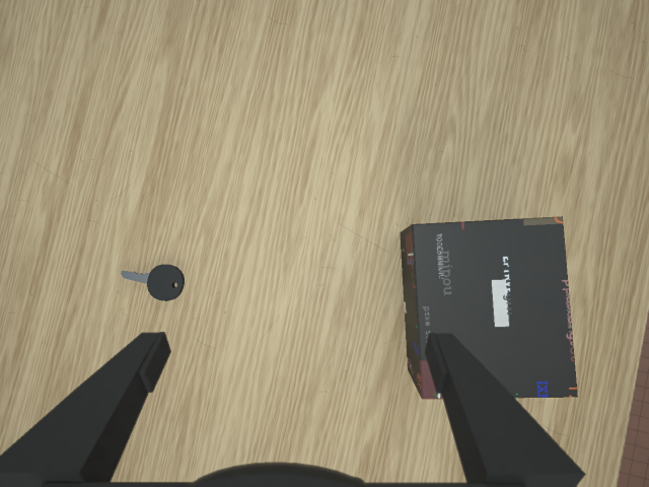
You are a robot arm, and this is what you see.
**Question:** From the camera's viewpoint, is the box at (x=492, y=300) closer in than point (x=72, y=148)?
**Answer:** yes

**Question:** Where along the depth axis is the key at (x=160, y=281), counting from the camera?
**Answer:** around 10.1 inches

**Question:** Distance of point (x=564, y=289) from the lens?
**Answer:** around 7.3 inches

**Question:** Determine whether point (x=106, y=46) is positioned at a distance of less than 23 inches from the camera.
**Answer:** yes

**Question:** Give an estimate of the distance between point (x=564, y=289) and the box at (x=492, y=300).
**Answer:** around 1.4 inches

**Question:** If you stretched a string from point (x=271, y=180) straight to the key at (x=160, y=281), how long would it be?
**Answer:** around 4.1 inches

**Question:** Can you estimate how far point (x=72, y=148) is from point (x=640, y=319)?
**Answer:** around 16.0 inches

**Question:** How far off is point (x=212, y=463) from whoever took this picture?
**Answer:** around 9.8 inches

